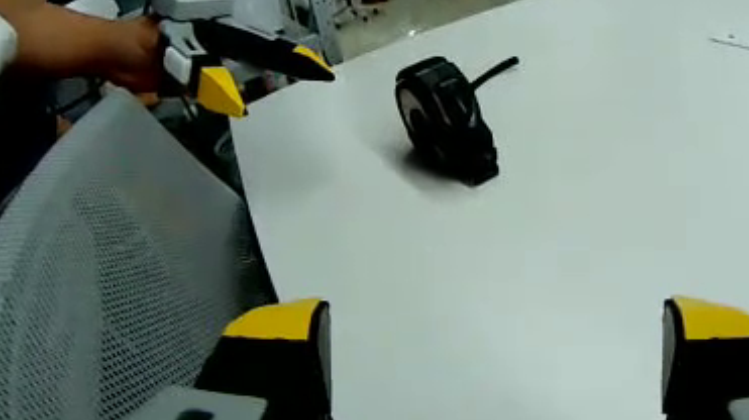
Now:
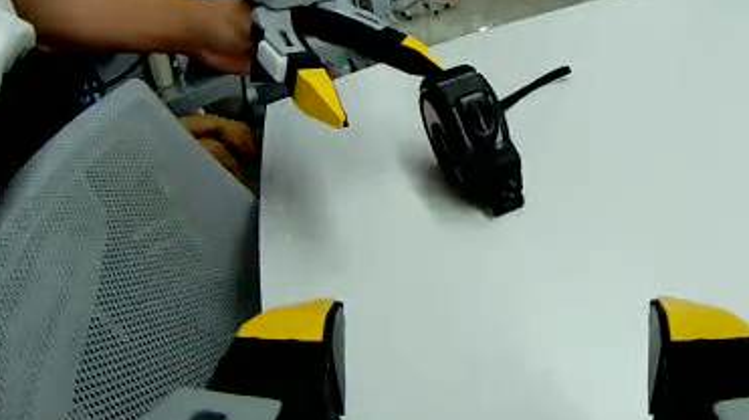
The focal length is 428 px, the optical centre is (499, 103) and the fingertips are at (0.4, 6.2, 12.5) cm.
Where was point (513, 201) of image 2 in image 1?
[489, 171]
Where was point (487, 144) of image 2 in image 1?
[463, 123]
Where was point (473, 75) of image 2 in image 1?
[445, 64]
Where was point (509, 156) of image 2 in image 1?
[482, 133]
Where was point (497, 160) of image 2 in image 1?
[473, 137]
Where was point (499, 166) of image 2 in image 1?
[475, 142]
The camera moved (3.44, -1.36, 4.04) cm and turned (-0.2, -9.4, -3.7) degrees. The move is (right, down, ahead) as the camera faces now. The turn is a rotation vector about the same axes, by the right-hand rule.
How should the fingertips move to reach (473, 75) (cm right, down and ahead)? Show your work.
In image 1: (445, 64)
Lens distortion: small
Without the rotation = (445, 64) rotated by (0.2, 9.4, 3.7) degrees = (518, 62)
Shift in x = 518 − 473 = 45 px
Pixels from centre = 518 − 499 = 19 px
Depth = (focal length × move right − pixels from centre × move ahead) / shift = (428 × 3.44 − 19 × 4.04) / 45 = (1472.32 − 76.76) / 45 = 1395.56 / 45 = 31.0 cm
Right of the camera = (x − centre x) × depth / focal length = (473 − 499) × 31.0 / 428 = -1.9 cm
Down from the camera = (y − centre y) × depth / focal length = (75 − 103) × 31.0 / 428 = -2.0 cm
Offset = (right, down, depth) − fingertips = (-1.9, -2.0, 31.0) − (0.4, 6.2, 12.5) = (-2.3, -8.2, 18.5) cm
If I closed now, would that point be between the fingertips? no
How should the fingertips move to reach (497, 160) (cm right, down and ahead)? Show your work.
In image 1: (473, 137)
Lens distortion: small
Without the rotation = (473, 137) rotated by (0.2, 9.4, 3.7) degrees = (541, 136)
Shift in x = 541 − 497 = 44 px
Pixels from centre = 541 − 499 = 42 px
Depth = (focal length × move right − pixels from centre × move ahead) / shift = (428 × 3.44 − 42 × 4.04) / 44 = (1472.32 − 169.68) / 44 = 1302.64 / 44 = 29.6 cm
Right of the camera = (x − centre x) × depth / focal length = (497 − 499) × 29.6 / 428 = -0.1 cm
Down from the camera = (y − centre y) × depth / focal length = (160 − 103) × 29.6 / 428 = 3.9 cm
Offset = (right, down, depth) − fingertips = (-0.1, 3.9, 29.6) − (0.4, 6.2, 12.5) = (-0.5, -2.3, 17.1) cm
If I closed now, would that point be between the fingertips? no
